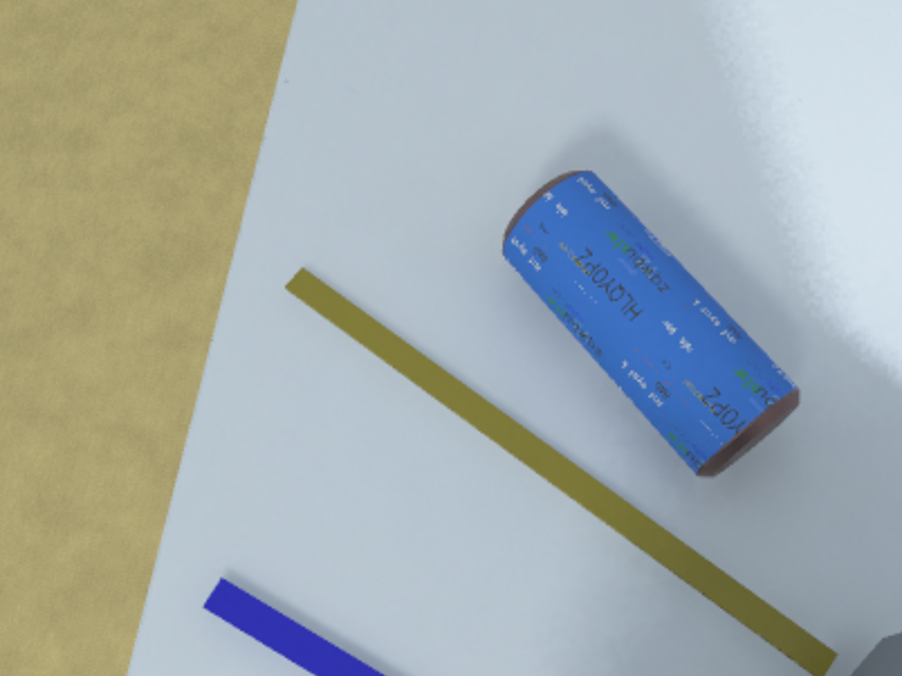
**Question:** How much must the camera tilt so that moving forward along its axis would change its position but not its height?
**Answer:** 67°.

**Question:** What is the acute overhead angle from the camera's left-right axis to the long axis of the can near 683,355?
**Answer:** 52°.

